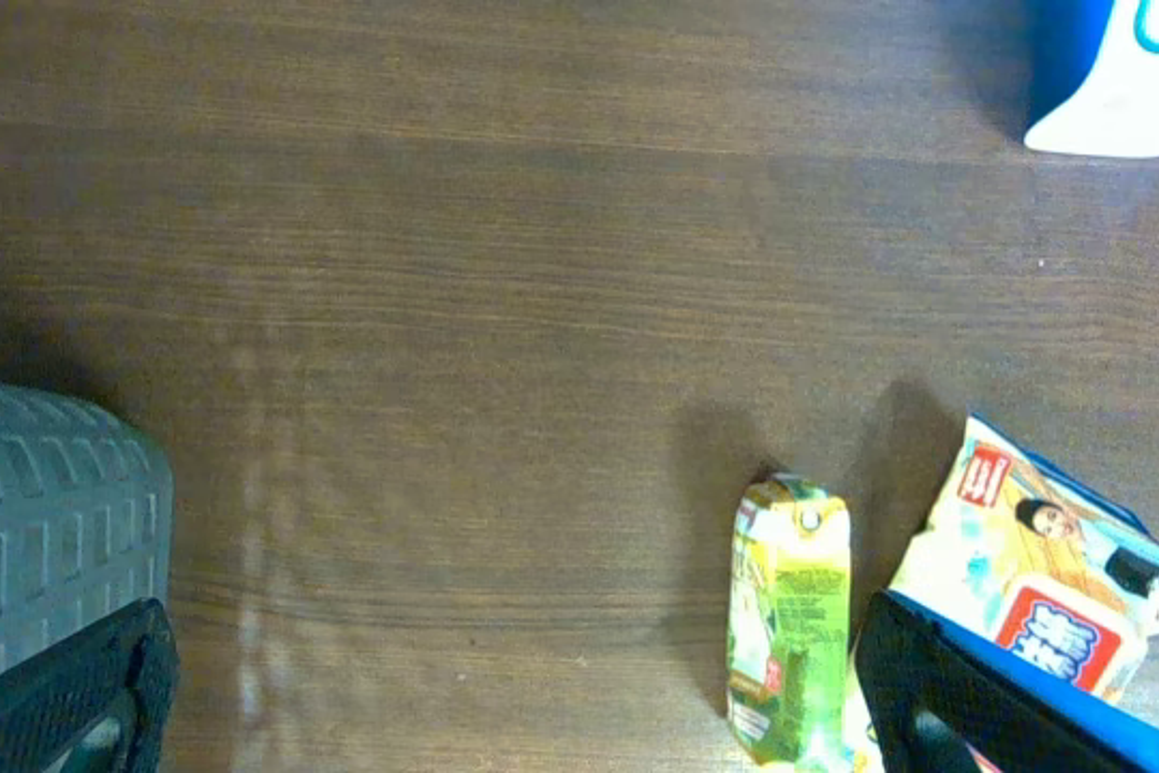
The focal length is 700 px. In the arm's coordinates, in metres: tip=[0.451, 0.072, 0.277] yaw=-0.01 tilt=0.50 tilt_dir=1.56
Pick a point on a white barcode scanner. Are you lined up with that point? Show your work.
White barcode scanner: at (1117, 99)
Where the gripper would land: (519, 473)
Offset right in the image ≈ 0.295 m
Offset up in the image ≈ 0.191 m
Image right, in the arm's axes = (cos(yaw), sin(yaw)) = (cos(-0.01), sin(-0.01)) = (1.000, -0.010)
Image up, in the arm's axes = (-sin(yaw), cos(yaw)) = (0.010, 1.000)
Move = offset right · image right + offset up · image up = 0.295 · (1.000, -0.010) + 0.191 · (0.010, 1.000) = (0.297, 0.188) m
New position = tip + move = (0.451, 0.072) + (0.297, 0.188) = (0.748, 0.260) m
Length of the move = √(0.297² + 0.188²) = 0.352 m
Lined up (within 0.02 m)? 0.352 ≥ 0.02, so no
